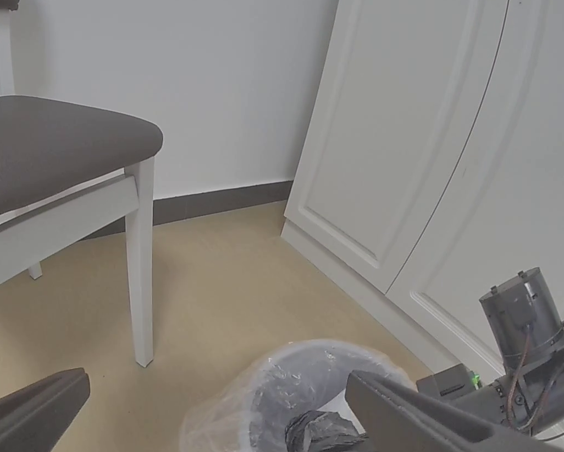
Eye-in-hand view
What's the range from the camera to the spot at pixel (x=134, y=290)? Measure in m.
Maybe 0.363 m.
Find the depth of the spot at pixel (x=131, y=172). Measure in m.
Depth: 0.272 m.
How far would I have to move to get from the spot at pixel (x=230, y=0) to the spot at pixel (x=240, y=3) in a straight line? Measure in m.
My estimate is 0.035 m.
